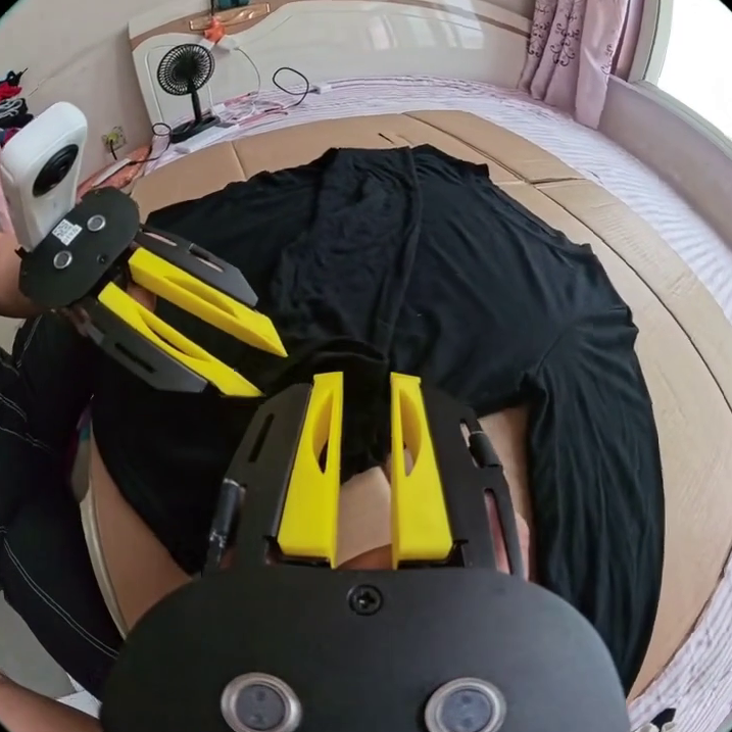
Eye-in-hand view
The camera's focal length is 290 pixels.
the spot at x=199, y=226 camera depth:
41 centimetres
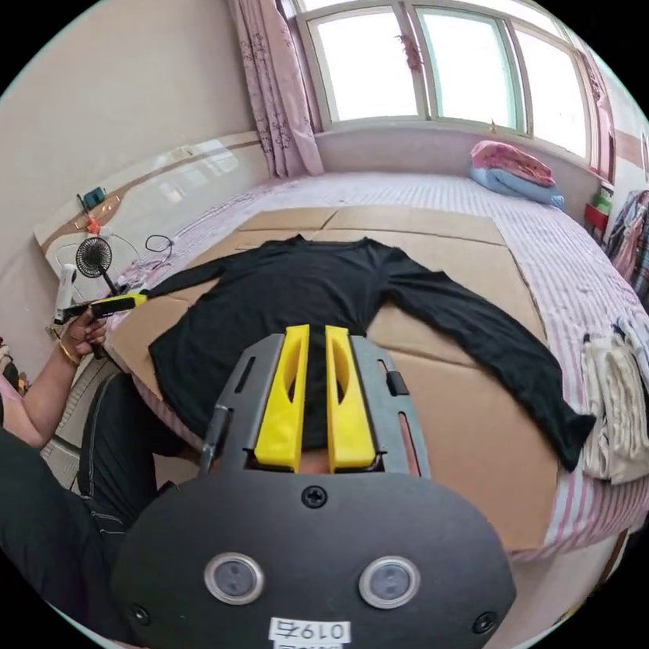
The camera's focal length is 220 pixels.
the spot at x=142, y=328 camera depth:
64 centimetres
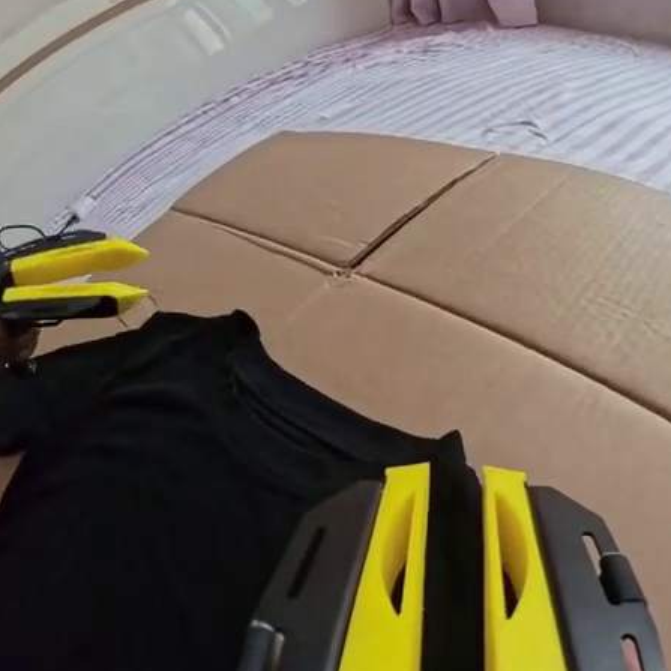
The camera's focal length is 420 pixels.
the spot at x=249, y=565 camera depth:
28 centimetres
